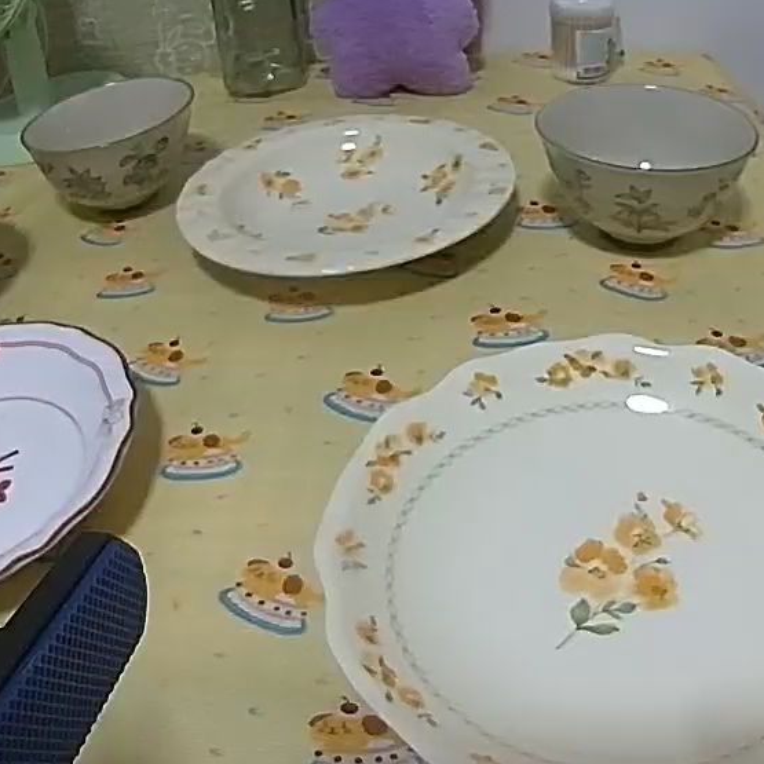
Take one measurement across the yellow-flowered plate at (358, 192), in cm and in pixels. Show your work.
True size ≈ 20.4 cm
Edge pixels: (176, 217), (514, 172)
Size in the image = √((514 − 176)² + (217 − 172)²) = 341 px
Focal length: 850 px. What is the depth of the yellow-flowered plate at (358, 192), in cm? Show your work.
Depth = focal length × true size ÷ size in the image = 850 × 20.4 ÷ 341 = 50.9 cm
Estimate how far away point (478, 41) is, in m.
0.788
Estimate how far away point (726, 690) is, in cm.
25.5
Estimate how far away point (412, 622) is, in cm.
27.5
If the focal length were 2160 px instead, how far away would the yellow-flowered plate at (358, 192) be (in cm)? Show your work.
Depth = focal length × true size ÷ size in the image = 2160 × 20.4 ÷ 341 = 129.2 cm
